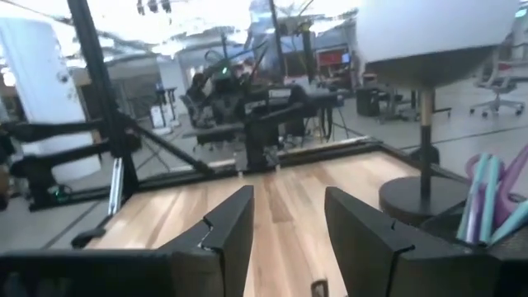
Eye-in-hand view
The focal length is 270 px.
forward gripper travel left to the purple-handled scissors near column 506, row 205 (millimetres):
129
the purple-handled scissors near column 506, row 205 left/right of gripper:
right
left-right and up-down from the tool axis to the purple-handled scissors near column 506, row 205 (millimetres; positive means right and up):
227, -86
